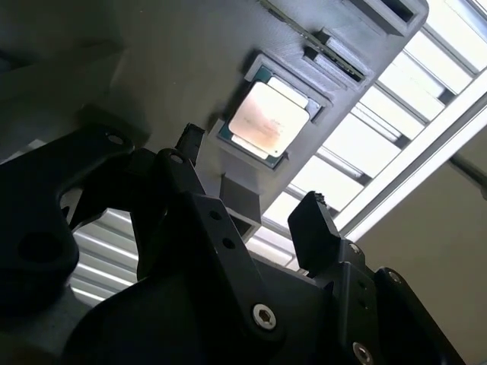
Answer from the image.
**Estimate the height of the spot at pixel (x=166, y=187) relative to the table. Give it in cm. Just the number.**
12.0

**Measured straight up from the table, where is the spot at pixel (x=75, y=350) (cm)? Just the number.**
17.3

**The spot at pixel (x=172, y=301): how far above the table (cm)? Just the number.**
15.8

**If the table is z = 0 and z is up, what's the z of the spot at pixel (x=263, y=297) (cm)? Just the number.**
15.8

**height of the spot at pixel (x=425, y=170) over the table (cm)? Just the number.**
0.0

